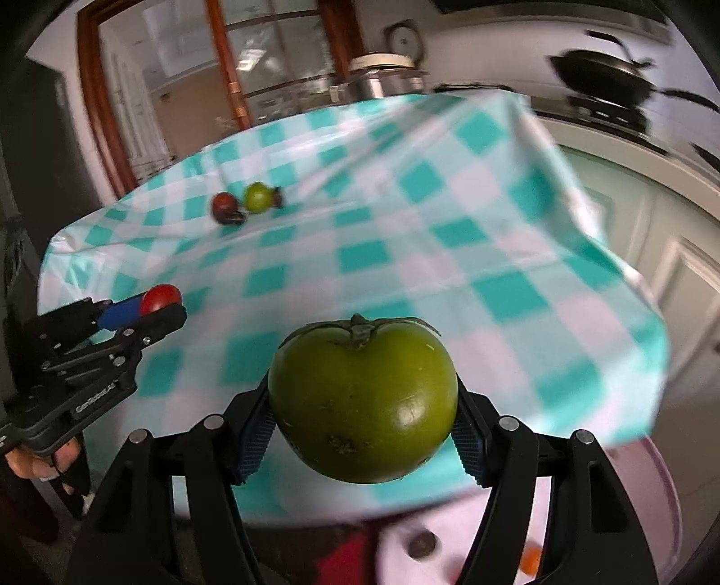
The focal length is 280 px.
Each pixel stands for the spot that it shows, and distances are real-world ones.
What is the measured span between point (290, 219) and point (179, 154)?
391.0 cm

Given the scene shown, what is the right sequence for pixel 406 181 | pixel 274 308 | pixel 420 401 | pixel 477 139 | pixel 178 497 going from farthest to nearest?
1. pixel 406 181
2. pixel 477 139
3. pixel 274 308
4. pixel 178 497
5. pixel 420 401

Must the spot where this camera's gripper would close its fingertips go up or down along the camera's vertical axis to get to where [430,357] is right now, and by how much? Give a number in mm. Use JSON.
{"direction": "up", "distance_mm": 19}

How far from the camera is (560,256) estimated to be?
0.761 feet

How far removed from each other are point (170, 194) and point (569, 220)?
0.749 metres

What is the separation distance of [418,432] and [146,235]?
2.097 ft

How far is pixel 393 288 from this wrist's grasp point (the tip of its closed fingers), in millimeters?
131

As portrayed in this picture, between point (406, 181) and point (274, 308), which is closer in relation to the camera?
point (274, 308)

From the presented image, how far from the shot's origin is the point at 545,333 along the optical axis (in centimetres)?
17.4

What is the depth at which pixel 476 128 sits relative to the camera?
29.5cm

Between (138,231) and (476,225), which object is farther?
(138,231)

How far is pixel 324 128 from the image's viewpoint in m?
0.511

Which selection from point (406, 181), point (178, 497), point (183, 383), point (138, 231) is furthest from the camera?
point (138, 231)

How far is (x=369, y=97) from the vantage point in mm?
910

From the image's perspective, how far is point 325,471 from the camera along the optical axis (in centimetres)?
7.7

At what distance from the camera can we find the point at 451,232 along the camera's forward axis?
11.90 inches

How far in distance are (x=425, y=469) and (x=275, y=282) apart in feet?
0.783

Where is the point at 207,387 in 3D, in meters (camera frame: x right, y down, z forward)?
(-0.129, 0.075, 0.199)

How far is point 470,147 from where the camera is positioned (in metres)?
0.307

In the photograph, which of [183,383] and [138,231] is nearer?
[183,383]

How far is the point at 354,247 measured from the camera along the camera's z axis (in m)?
0.318

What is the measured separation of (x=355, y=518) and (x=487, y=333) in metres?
0.152

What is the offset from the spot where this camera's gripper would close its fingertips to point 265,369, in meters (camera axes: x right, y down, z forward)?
(-0.077, 0.020, 0.076)

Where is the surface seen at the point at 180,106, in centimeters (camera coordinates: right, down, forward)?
(-271.0, -287.3, 273.6)

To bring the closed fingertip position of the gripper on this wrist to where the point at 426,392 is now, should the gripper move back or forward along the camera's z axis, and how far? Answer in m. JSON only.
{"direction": "back", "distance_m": 0.055}

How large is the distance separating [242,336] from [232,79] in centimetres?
153.4

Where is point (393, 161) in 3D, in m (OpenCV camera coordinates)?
(0.048, -0.205, 0.381)
